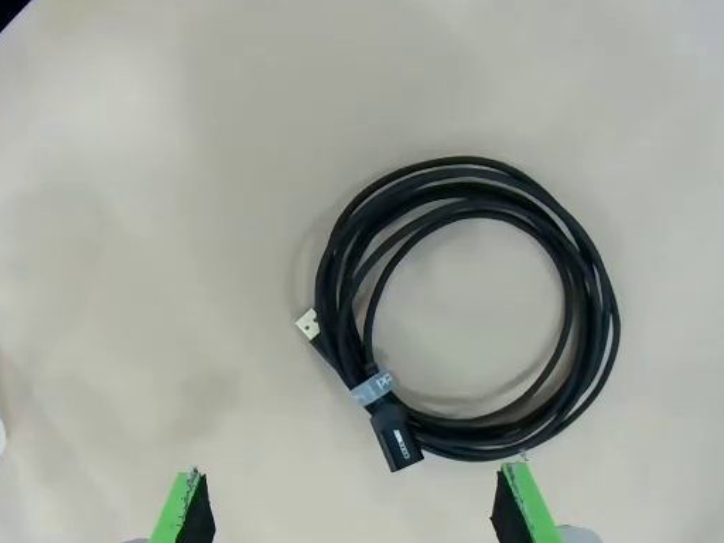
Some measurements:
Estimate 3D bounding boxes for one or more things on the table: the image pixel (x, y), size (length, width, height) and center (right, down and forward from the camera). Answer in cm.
coiled black cable: [385, 221], [16.4, 14.7, 2.8], [5.7, 2.1, 24.9] cm

